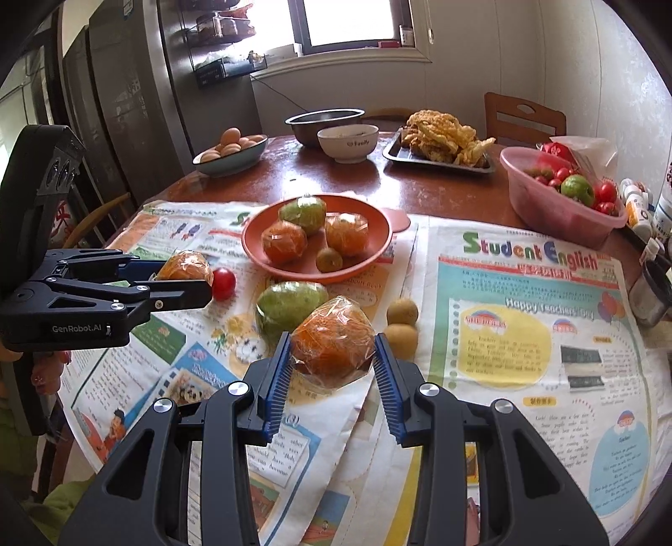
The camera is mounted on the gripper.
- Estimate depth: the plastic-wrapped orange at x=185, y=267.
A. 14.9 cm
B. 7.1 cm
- A.
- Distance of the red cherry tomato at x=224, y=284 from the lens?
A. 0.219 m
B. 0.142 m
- A.
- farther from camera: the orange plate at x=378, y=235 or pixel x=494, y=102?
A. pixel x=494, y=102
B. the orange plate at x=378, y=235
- A.
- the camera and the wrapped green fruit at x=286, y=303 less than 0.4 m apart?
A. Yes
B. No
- A.
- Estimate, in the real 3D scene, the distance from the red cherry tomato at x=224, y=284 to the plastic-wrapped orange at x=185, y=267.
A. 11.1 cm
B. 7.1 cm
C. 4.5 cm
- B.
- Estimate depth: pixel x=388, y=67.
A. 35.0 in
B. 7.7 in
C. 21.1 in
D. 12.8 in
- A.
